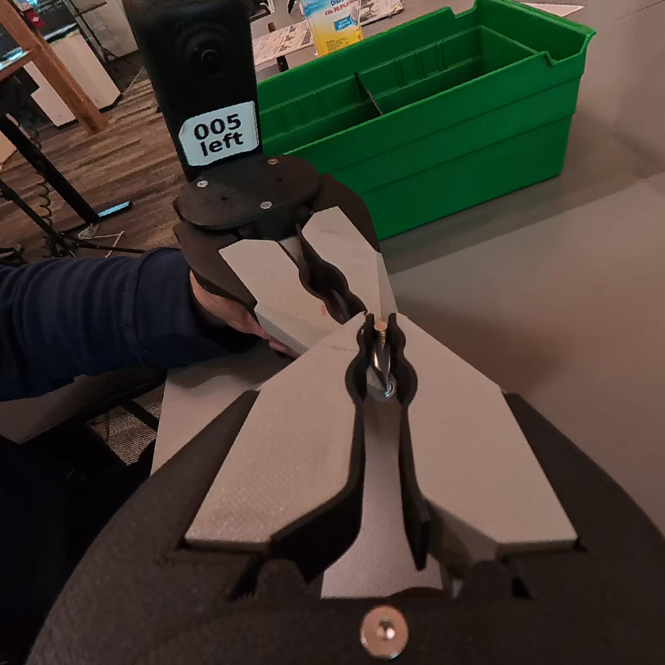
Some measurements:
distance between the nut at (x=383, y=386) and the green bin at (x=422, y=124)	8.8 inches
viewer distance to the green bin at (x=422, y=124)	11.4 inches
the surface at (x=610, y=394) depth	7.8 inches
the nut at (x=383, y=386) vs the surface at (x=253, y=483) nearer camera	the surface at (x=253, y=483)
dist the surface at (x=491, y=317) to the surface at (x=360, y=223)	4.8 inches
greater camera distance (the surface at (x=514, y=440), the surface at (x=243, y=54))	the surface at (x=243, y=54)
